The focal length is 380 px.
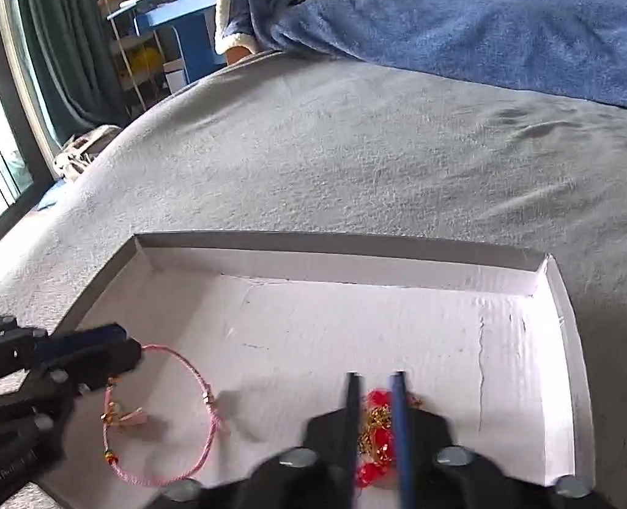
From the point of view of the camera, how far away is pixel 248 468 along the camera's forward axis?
0.510 feet

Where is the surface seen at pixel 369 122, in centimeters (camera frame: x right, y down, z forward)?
(6.6, -16.7, 44.9)

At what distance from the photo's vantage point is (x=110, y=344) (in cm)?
16.1

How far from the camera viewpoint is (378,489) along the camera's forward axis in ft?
0.447

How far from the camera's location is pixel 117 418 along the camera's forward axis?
186mm

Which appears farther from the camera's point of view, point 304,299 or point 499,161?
point 499,161

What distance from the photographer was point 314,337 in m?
0.208

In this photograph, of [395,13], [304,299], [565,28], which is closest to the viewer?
[304,299]

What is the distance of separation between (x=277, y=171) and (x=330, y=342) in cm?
23.2

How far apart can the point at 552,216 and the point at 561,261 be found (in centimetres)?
5.7

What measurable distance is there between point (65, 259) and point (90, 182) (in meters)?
0.181

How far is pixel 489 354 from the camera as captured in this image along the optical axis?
0.569 ft

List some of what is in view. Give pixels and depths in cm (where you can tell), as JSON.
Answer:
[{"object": "red beads", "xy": [378, 441], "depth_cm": 14.5}, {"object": "pink cord bracelet", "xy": [161, 418]}, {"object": "tray", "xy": [566, 333], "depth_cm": 13.9}]

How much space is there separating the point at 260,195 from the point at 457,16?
23.95 inches

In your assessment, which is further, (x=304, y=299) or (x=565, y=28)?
(x=565, y=28)

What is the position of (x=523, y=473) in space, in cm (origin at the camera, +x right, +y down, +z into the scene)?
(8.9, 9.4, 12.3)

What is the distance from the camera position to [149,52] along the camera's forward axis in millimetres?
1759

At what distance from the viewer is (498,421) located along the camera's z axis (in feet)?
0.478
